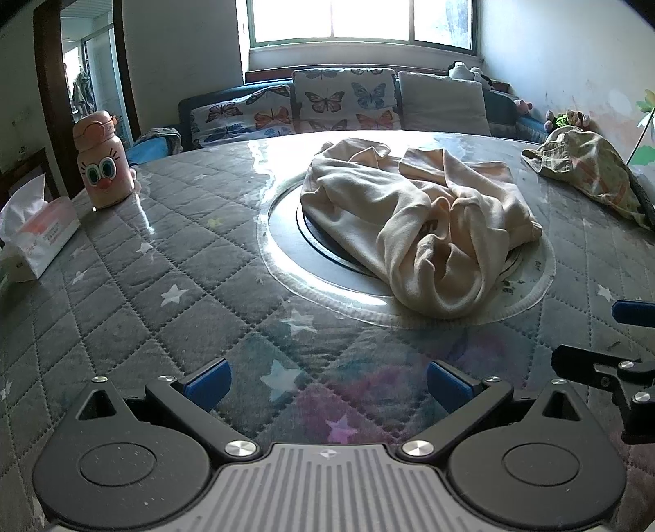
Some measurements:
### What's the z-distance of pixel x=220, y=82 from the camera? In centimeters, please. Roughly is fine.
153 centimeters

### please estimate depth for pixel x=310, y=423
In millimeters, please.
146 millimeters

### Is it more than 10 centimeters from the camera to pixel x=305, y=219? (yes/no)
yes

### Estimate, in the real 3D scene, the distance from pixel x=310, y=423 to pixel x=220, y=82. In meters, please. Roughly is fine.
2.08 meters

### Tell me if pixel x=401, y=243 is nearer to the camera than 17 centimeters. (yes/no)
no

